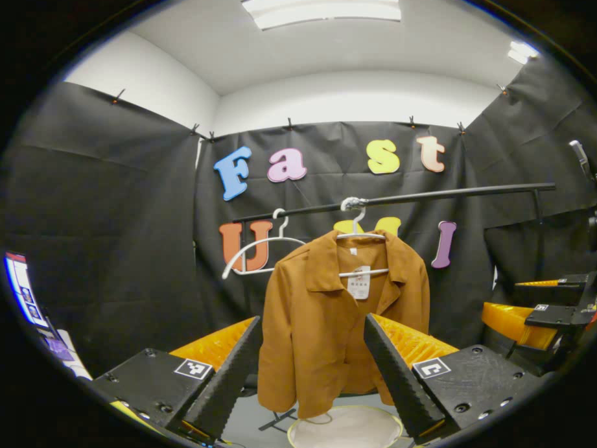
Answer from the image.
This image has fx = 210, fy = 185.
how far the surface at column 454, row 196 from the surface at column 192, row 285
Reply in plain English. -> Between the surface at column 454, row 196 and the surface at column 192, row 285, the distance is 114.4 cm.
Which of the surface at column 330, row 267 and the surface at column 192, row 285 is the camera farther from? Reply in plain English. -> Measured from the camera, the farther of the surface at column 330, row 267 and the surface at column 192, row 285 is the surface at column 192, row 285.
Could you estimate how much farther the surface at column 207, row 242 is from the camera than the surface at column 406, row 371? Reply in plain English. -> Along the depth axis, the surface at column 207, row 242 lies beyond the surface at column 406, row 371 by 99.1 cm.
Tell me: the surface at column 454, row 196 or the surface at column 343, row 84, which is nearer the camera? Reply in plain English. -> For the surface at column 454, row 196 versus the surface at column 343, row 84, closer to the camera is the surface at column 454, row 196.
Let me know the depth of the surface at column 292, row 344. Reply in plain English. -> The distance between the lens and the surface at column 292, row 344 is 34.8 cm.
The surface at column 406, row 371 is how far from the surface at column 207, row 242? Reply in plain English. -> Going straight from the surface at column 207, row 242 to the surface at column 406, row 371 covers 112.9 cm.
